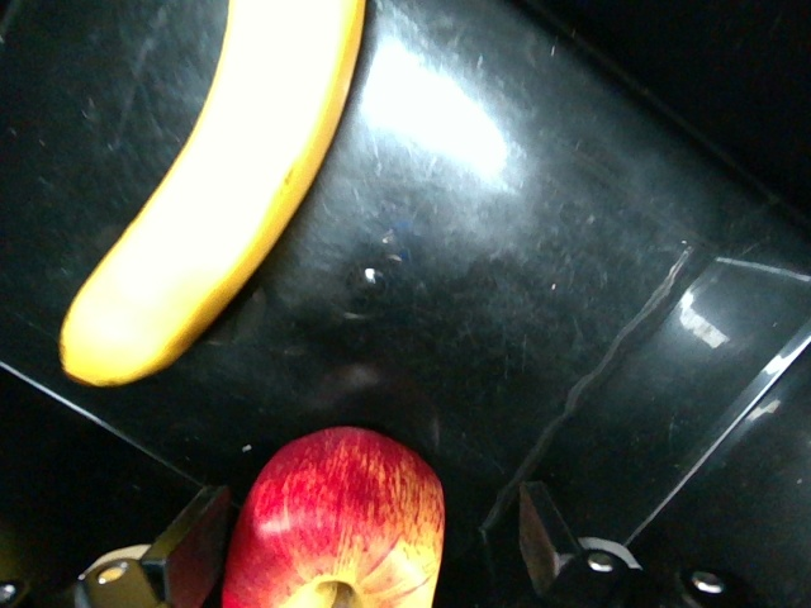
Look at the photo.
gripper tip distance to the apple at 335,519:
2.7 cm
